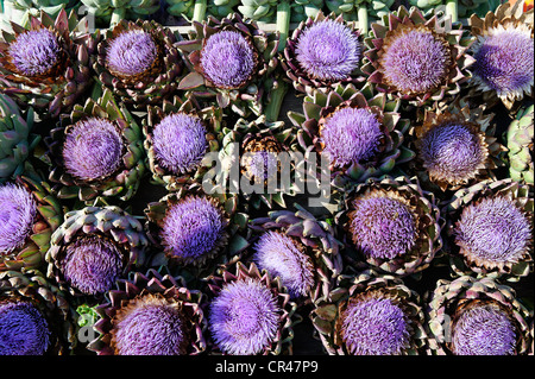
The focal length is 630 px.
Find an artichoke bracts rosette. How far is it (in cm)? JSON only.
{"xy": [151, 317], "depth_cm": 64.1}
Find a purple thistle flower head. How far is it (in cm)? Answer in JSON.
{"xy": [244, 317], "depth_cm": 64.3}
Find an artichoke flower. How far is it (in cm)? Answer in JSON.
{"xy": [353, 132], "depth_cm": 67.0}
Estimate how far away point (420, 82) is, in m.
0.690
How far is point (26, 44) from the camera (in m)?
0.703
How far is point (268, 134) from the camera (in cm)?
68.3
